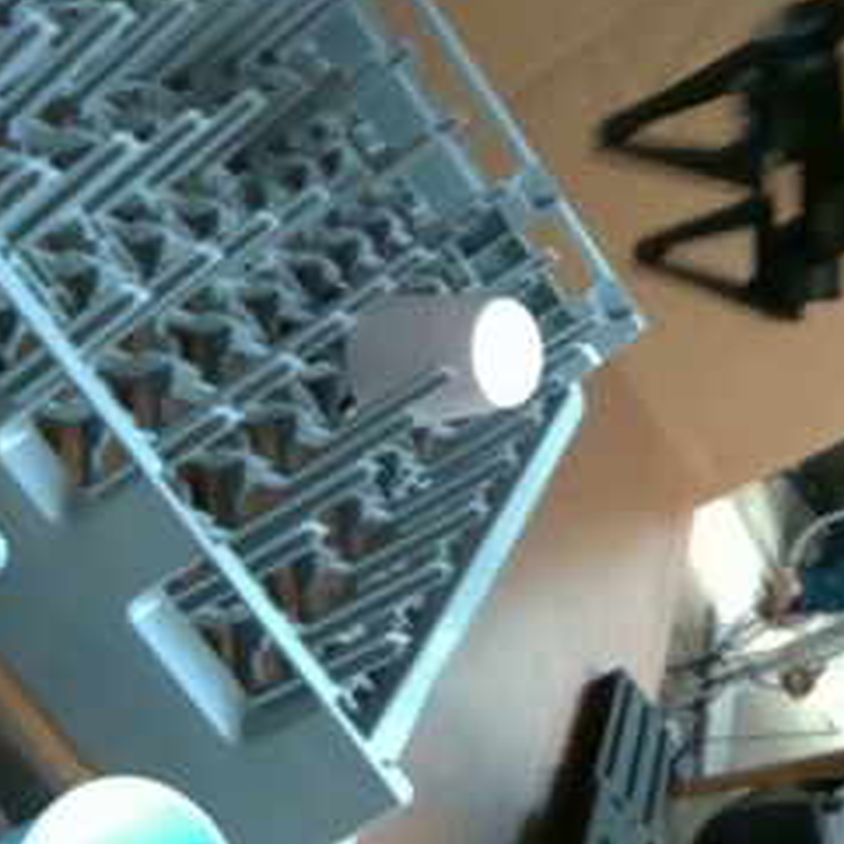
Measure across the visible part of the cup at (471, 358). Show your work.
Actual size ≈ 10.4 cm
Endpoints: (348, 358), (541, 358)
Size in pixels = 541 - 348 = 193 px
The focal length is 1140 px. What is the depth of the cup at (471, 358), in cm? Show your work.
Distance = focal length * actual size / size in pixels = 1140 * 10.4 / 193 = 61.4 cm
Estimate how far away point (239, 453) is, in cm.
51.5
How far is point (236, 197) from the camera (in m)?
0.62
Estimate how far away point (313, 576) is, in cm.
52.6
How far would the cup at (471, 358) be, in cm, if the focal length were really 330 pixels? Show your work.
Distance = focal length * actual size / size in pixels = 330 * 10.4 / 193 = 17.8 cm
